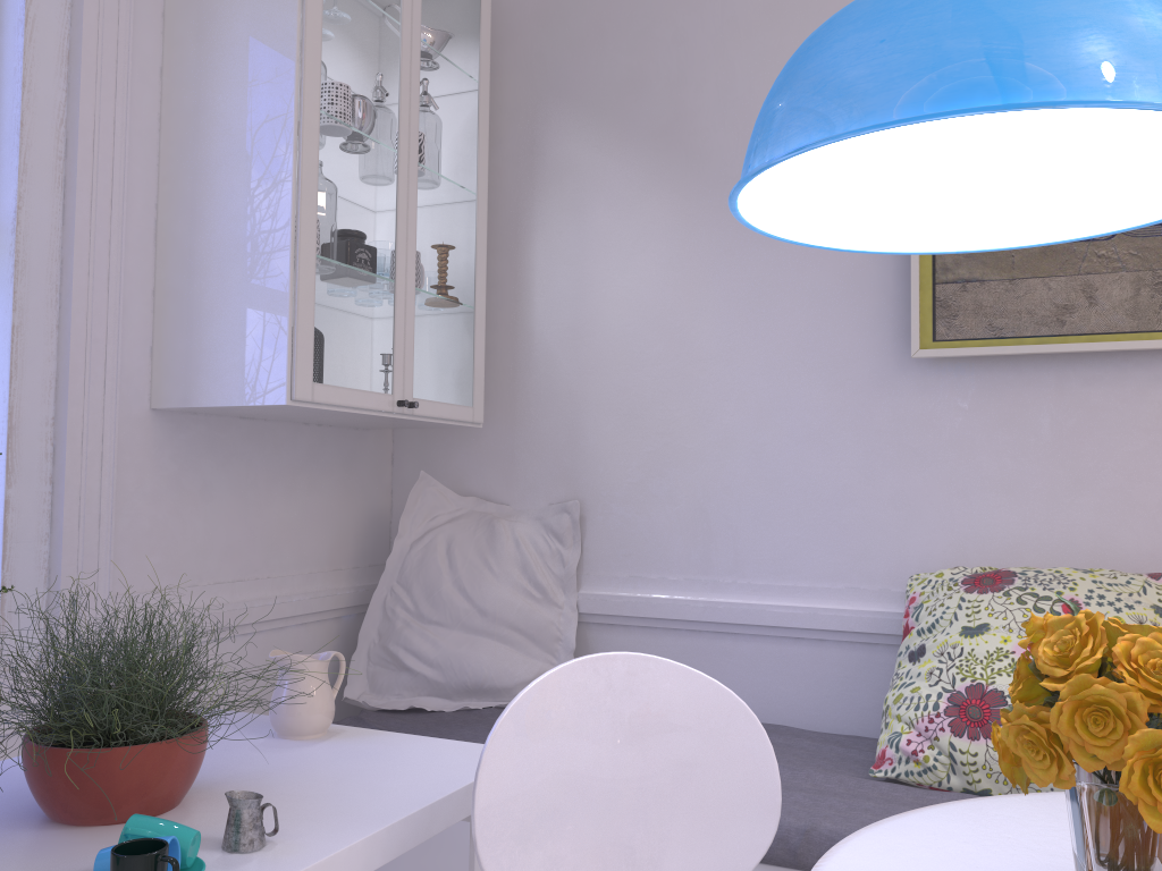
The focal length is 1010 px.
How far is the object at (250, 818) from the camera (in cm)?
126.2
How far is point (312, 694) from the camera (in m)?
1.773
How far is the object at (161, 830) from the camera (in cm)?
114.1
